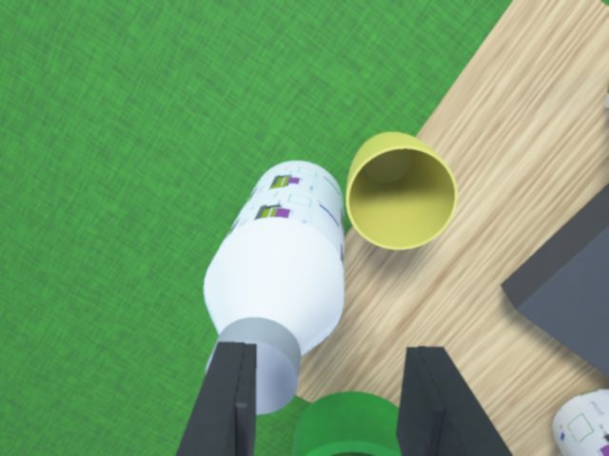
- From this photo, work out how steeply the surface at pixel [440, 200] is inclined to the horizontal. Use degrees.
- ~87 degrees.
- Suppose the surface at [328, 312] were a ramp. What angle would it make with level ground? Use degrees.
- ~63 degrees.
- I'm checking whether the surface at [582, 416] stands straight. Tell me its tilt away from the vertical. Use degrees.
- ~0 degrees.
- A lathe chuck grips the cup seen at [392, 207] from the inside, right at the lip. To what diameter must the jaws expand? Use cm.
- ~4.8 centimetres.
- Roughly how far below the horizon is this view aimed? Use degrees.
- ~67 degrees.
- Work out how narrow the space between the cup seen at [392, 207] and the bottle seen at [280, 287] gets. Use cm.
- ~0.9 centimetres.
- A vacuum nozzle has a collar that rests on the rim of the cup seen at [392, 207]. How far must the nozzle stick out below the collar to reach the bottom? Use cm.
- ~7.7 centimetres.
